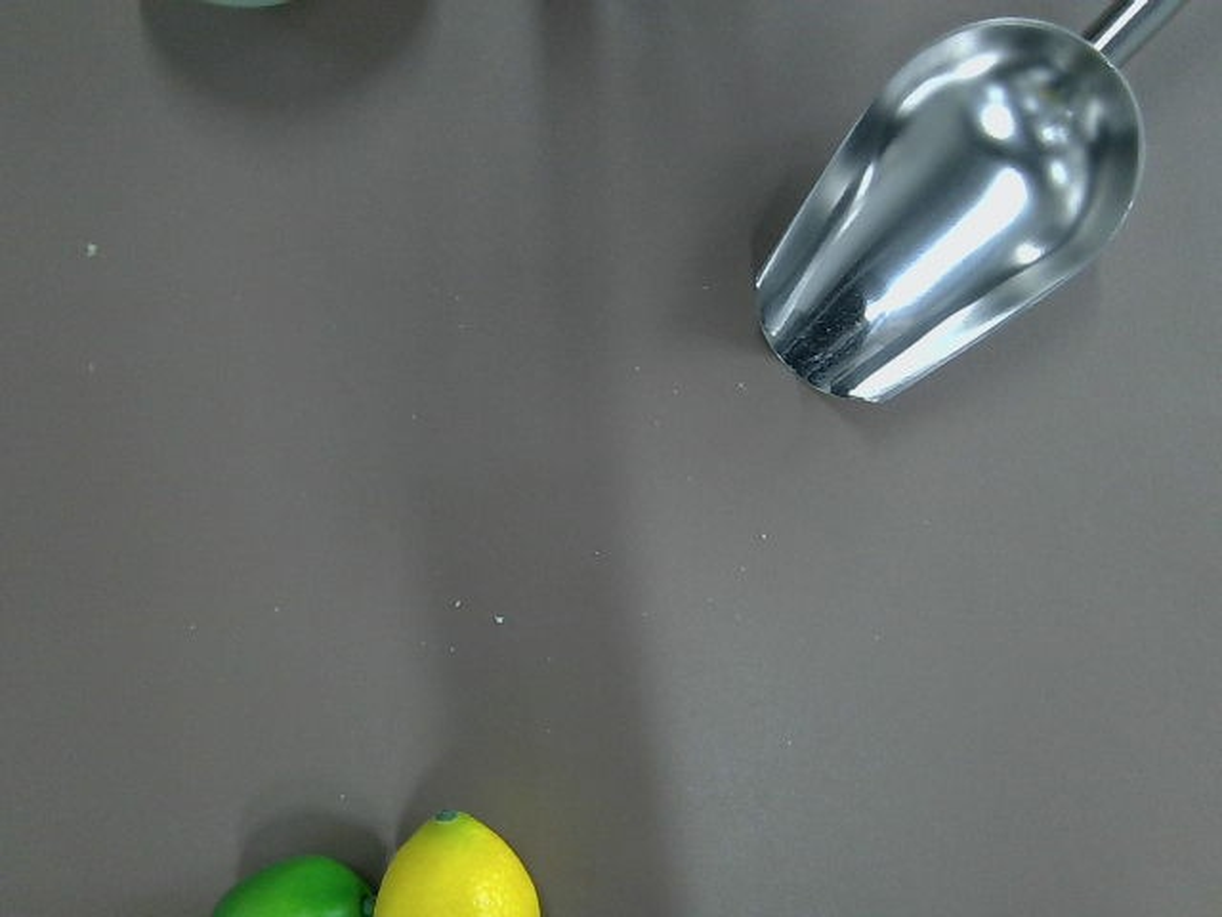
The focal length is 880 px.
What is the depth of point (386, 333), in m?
0.381
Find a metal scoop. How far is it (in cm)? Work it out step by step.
Pixel: (955, 213)
Endpoints: (875, 100), (1087, 263)
Size in the image = √((1087 − 875)² + (263 − 100)²) = 267 px
True size ≈ 9.6 cm
Distance = focal length × true size ÷ size in the image = 880 × 9.6 ÷ 267 = 31.6 cm
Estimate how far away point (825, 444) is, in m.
0.361
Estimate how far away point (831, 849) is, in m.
0.367
